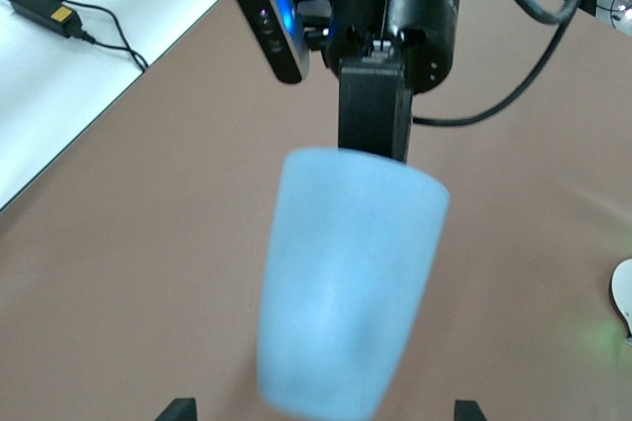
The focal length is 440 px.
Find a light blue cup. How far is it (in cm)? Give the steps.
Location: (357, 223)
Edge pixels: (307, 419), (373, 155)
Span in the image = sqrt((373 - 307)**2 + (419 - 155)**2) = 272 px
Actual span ~ 13.0 cm
Distance from the camera = focal length * actual span / span in the image = 440 * 13.0 / 272 = 21.0 cm
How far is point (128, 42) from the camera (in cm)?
80.7
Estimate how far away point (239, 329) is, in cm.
64.9
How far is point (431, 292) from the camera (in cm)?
72.7
